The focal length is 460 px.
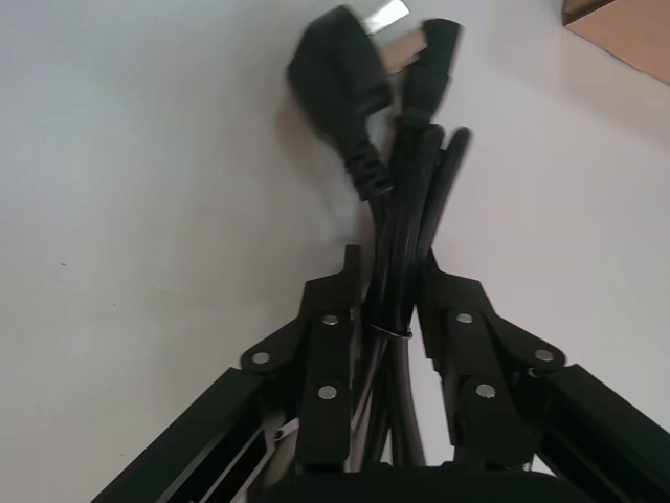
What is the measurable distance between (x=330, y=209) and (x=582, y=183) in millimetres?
131

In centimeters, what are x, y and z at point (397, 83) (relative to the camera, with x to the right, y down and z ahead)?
(2.1, -5.6, 15.2)

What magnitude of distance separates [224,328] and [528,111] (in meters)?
0.156

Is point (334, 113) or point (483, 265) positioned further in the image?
point (483, 265)

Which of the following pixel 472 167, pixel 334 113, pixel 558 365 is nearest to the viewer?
pixel 558 365

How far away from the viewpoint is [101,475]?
139 millimetres

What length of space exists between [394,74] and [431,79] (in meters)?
0.013

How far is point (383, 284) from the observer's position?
0.135 meters

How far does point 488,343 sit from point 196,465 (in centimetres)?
6.2

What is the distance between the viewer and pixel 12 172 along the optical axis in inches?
5.05

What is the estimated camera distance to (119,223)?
13.9 cm

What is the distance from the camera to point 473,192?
18.7 cm

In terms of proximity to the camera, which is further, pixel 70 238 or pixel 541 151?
pixel 541 151

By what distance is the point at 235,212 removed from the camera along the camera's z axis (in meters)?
0.151

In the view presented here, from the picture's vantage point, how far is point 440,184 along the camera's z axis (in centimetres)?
13.9

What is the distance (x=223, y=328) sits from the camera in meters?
0.151

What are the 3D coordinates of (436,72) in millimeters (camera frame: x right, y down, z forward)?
(32, -56, 142)
